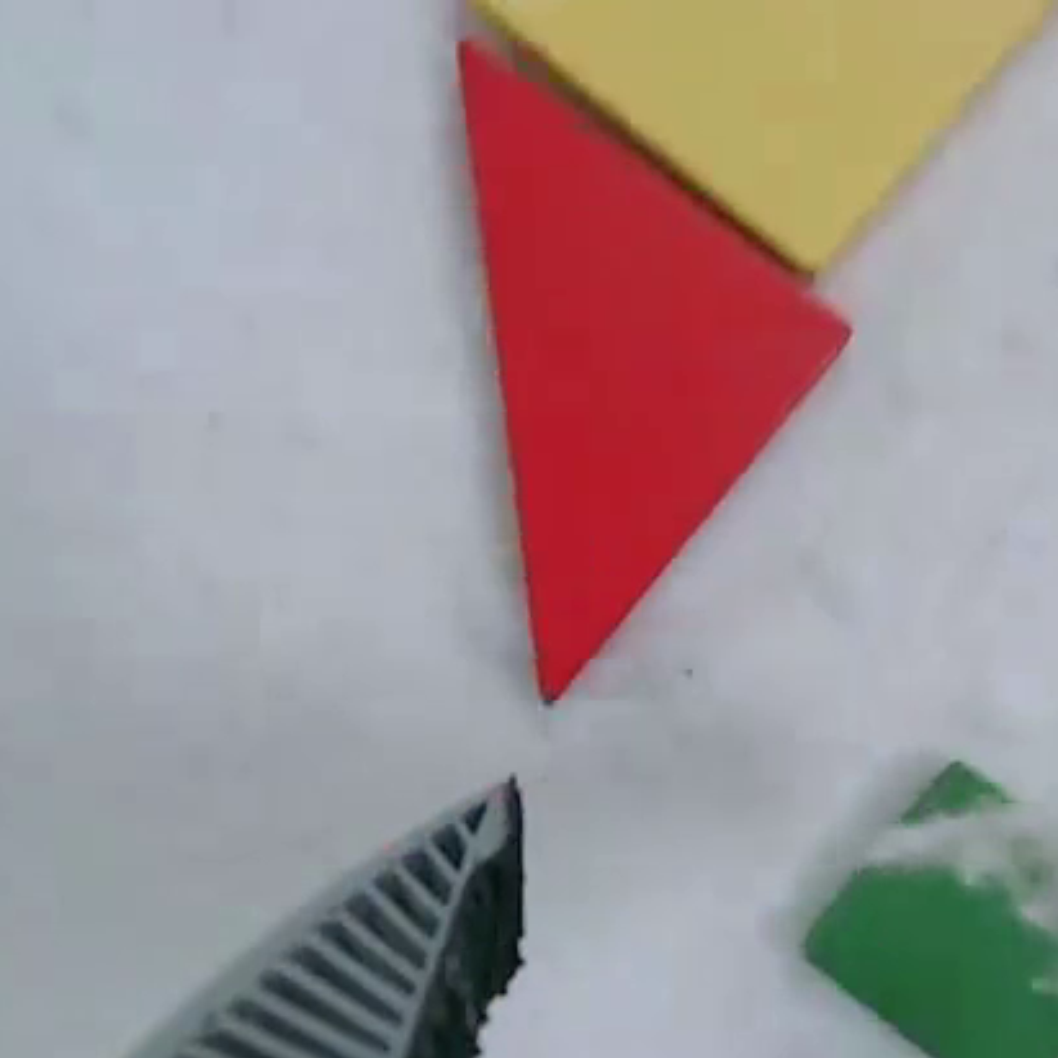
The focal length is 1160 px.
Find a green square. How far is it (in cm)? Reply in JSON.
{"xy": [956, 966], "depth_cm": 15.3}
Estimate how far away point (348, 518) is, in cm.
17.3
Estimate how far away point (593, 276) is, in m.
0.15
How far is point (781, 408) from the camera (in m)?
0.15
